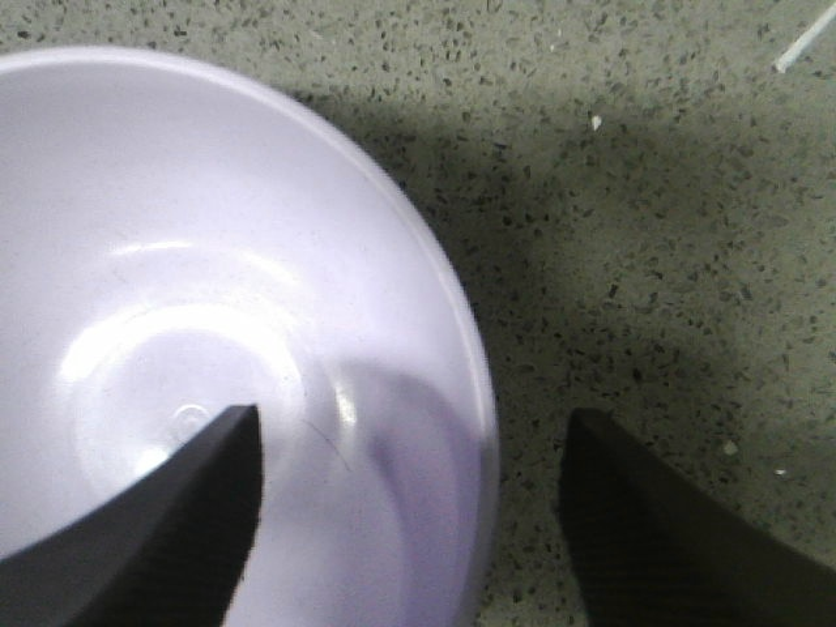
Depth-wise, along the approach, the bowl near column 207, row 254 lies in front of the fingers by 3.8 centimeters.
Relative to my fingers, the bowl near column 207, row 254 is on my left.
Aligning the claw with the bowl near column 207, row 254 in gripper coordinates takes 4.7 centimeters left and 2.7 centimeters up.
